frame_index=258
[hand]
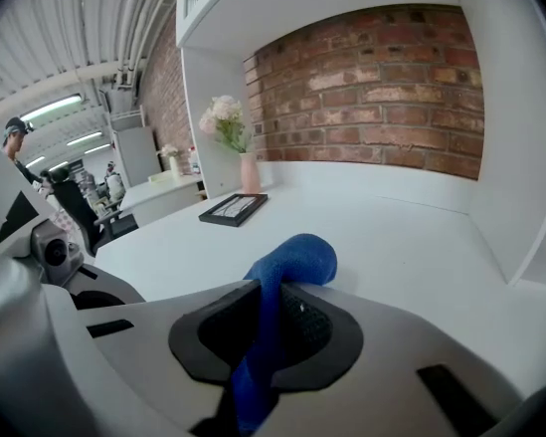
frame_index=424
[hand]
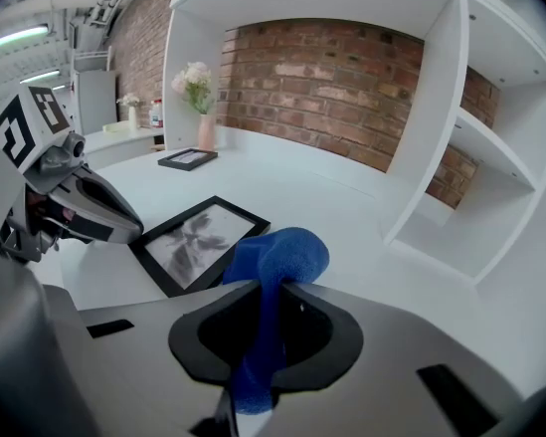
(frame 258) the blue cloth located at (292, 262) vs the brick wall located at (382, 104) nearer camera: The blue cloth.
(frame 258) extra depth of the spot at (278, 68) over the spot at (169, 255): 16.4 cm.
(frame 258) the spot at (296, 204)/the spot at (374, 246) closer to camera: The spot at (374, 246).
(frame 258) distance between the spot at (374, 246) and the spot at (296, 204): 19.7 cm.
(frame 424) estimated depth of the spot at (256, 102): 50.1 cm.
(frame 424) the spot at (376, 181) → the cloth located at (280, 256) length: 43.4 cm.
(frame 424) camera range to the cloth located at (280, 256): 10.7 cm.
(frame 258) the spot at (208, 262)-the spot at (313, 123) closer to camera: The spot at (208, 262).
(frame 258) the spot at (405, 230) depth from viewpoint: 21.0 cm.
